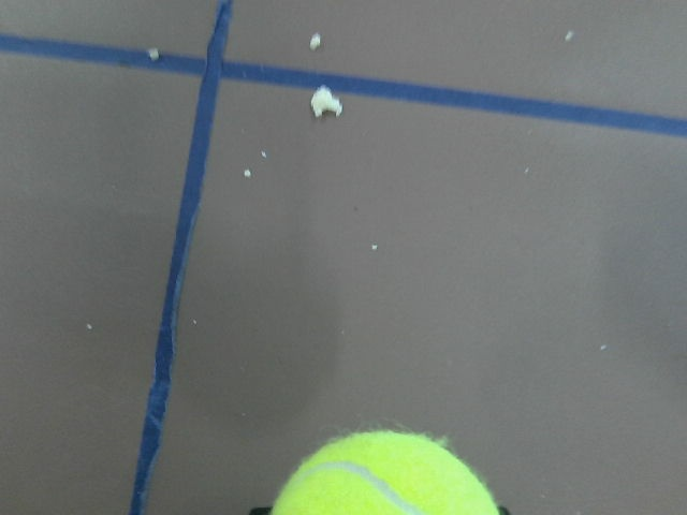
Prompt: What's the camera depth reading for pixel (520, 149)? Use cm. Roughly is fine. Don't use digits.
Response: twenty-six centimetres

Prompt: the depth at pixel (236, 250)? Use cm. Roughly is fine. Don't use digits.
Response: twenty-five centimetres

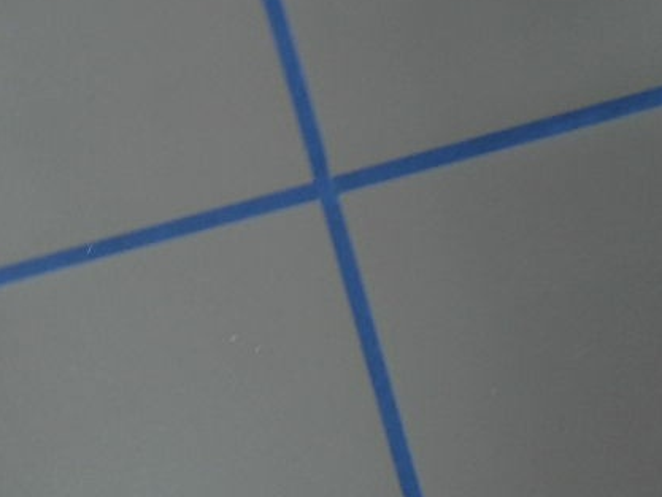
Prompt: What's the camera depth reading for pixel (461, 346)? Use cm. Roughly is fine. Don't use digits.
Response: thirty-nine centimetres

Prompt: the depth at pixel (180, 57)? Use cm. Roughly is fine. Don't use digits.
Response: thirty-nine centimetres

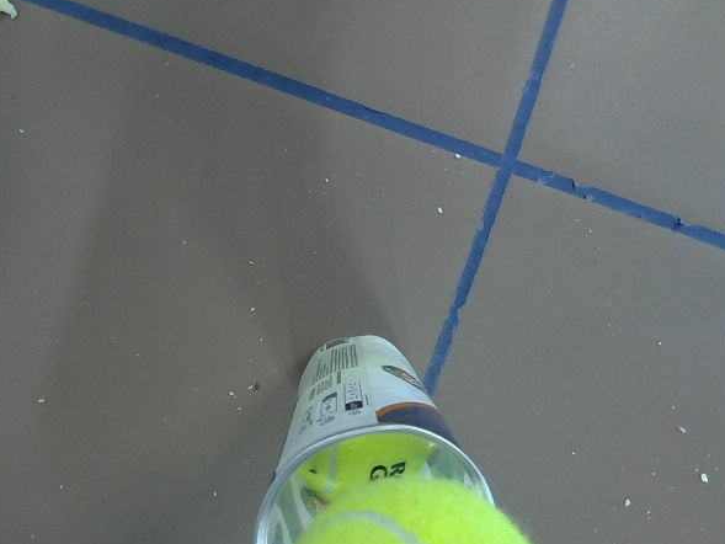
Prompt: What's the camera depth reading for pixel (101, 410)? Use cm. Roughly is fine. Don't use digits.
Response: thirty-eight centimetres

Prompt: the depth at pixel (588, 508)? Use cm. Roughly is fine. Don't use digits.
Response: thirty-nine centimetres

